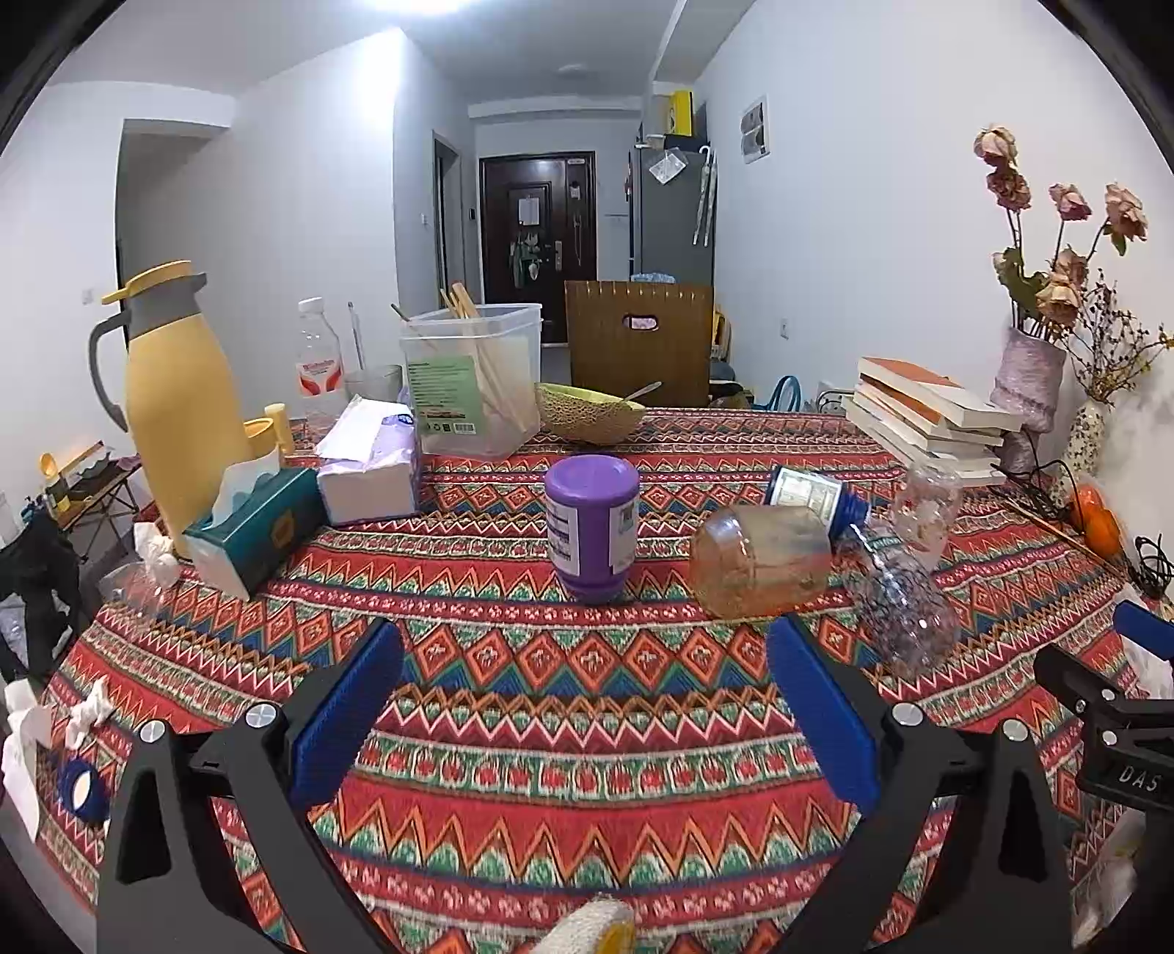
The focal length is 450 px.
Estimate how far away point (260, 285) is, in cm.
218.0
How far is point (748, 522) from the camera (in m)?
0.28
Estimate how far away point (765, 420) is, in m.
0.66
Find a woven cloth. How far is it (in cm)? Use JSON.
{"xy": [556, 753], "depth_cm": 22.1}
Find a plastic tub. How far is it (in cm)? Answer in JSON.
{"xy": [475, 372], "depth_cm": 47.8}
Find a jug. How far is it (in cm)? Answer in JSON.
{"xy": [202, 402], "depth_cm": 32.1}
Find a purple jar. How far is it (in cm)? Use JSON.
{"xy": [593, 492], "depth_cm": 27.7}
